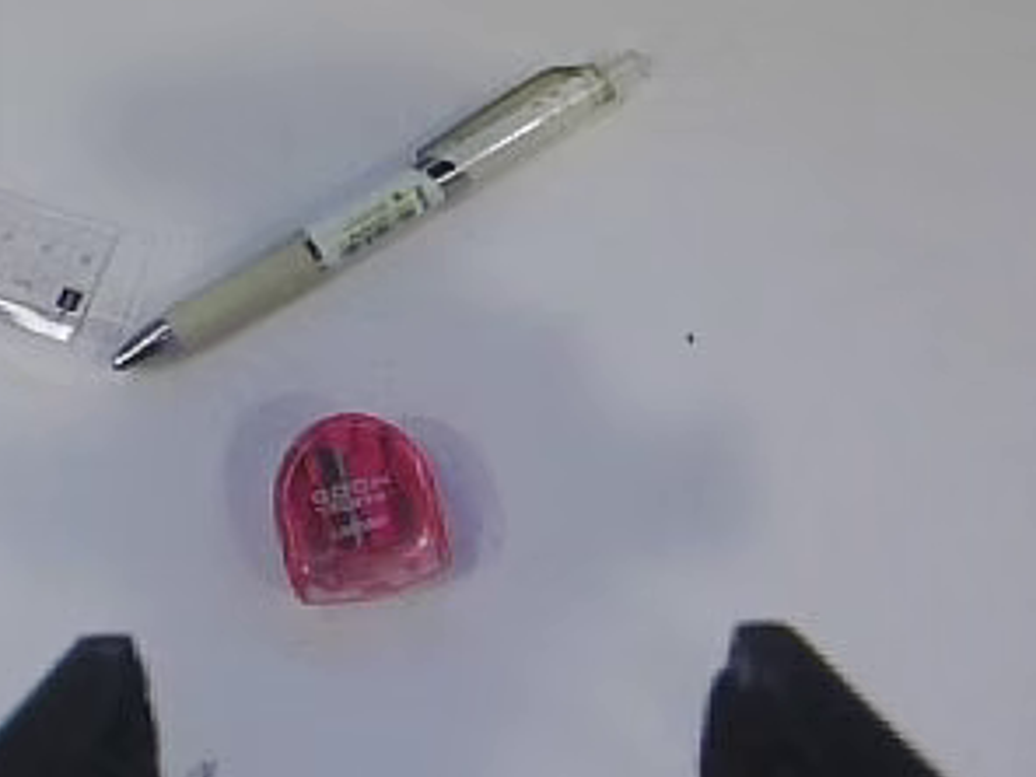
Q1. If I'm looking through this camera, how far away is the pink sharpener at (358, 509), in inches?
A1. Close to 14.9 in.

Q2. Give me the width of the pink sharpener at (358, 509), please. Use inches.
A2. About 1.5 in across.

